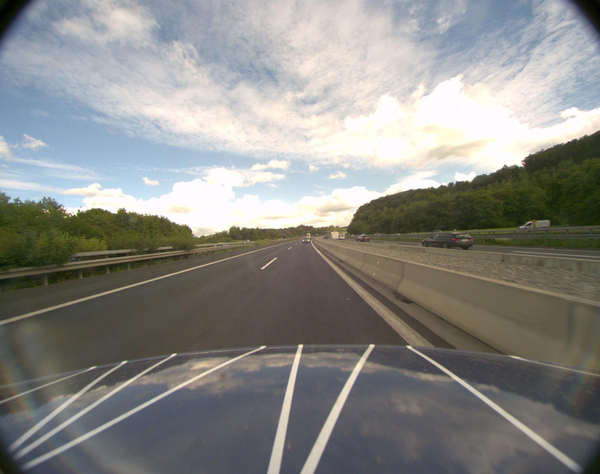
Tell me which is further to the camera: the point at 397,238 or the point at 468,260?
the point at 397,238

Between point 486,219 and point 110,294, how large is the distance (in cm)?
10000

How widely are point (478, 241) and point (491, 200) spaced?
8488cm

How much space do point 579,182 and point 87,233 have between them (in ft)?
293

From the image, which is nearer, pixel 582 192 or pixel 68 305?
pixel 68 305

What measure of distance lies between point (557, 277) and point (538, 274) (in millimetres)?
473

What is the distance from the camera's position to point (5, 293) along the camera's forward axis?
770 centimetres

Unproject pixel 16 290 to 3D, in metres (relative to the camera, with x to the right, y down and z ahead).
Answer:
(-10.70, 1.93, 7.91)

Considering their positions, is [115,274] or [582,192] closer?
[115,274]

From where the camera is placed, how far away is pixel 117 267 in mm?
11986

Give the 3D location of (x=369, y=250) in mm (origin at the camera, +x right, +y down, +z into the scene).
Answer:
(4380, 715, 13457)

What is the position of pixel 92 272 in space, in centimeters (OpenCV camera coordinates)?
(-1139, 181, 1148)

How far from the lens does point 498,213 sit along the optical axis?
74.5 m

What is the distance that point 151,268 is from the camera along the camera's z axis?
13028 mm

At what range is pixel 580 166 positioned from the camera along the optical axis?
42.2m

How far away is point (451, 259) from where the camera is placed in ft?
23.7

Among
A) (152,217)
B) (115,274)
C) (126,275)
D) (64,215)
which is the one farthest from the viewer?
(152,217)

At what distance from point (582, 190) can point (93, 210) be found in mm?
114147

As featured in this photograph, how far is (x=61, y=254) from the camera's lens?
330 inches

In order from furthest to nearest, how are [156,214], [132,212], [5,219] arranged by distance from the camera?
[156,214], [132,212], [5,219]

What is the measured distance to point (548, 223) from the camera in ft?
173

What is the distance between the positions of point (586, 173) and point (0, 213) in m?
94.0

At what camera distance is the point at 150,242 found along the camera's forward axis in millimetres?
15001
